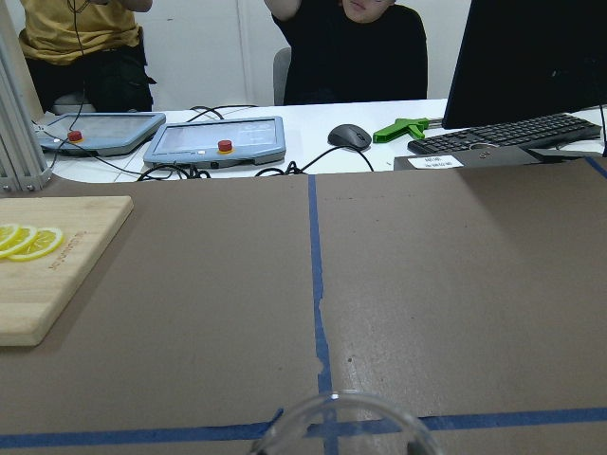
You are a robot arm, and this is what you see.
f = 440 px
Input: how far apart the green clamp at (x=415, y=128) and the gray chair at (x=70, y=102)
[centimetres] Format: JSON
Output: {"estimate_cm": 119.0}
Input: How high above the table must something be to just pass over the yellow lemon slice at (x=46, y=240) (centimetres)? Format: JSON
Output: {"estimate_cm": 2.2}
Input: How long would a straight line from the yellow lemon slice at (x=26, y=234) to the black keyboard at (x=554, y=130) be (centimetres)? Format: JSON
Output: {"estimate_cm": 101.0}
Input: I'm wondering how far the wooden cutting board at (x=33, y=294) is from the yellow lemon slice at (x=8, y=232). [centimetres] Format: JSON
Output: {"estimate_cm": 11.2}
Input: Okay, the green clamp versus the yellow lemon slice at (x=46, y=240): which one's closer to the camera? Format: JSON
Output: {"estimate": "yellow lemon slice"}
